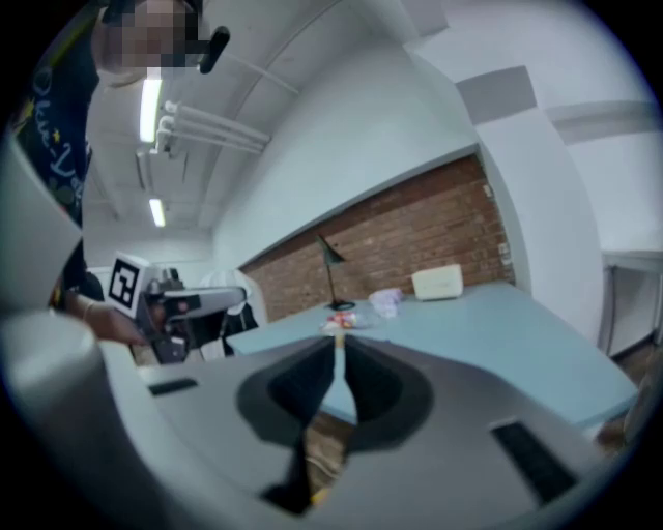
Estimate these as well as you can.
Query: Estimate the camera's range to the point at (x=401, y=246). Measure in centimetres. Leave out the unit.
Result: 88.1
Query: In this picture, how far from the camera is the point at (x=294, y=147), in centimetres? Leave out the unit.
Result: 126.2
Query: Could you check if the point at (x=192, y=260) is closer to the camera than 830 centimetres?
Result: yes
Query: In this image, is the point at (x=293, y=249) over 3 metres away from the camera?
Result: no
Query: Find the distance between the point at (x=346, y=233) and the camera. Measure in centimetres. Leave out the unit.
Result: 112.2
